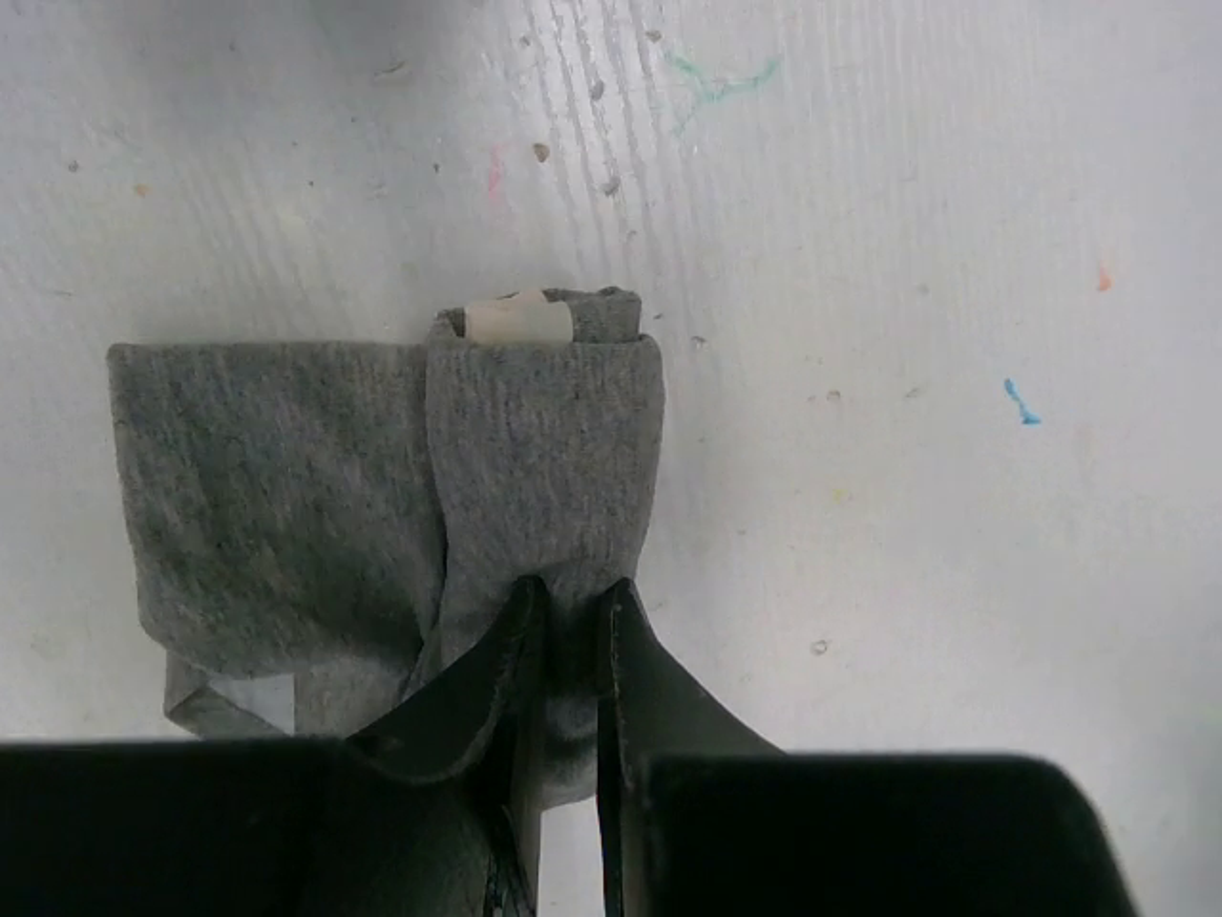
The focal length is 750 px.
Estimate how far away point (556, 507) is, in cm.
13.1
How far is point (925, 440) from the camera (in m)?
0.183
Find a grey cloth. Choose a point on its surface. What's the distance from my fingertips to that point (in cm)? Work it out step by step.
Where the fingertips would meet: pixel (582, 587), depth ≈ 14.8 cm
Grey cloth: pixel (291, 520), depth ≈ 13.4 cm
Forward = object depth − fingertip depth = 13.4 − 14.8 = -1.4 cm
Right of the fingertips ≈ -5.2 cm
Down from the fingertips ≈ -1.4 cm
Straight-line distance = √(forward² + right² + down²) = √((-1.4)² + (-5.2)² + (-1.4)²) = 5.6 cm
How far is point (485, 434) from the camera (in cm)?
12.8
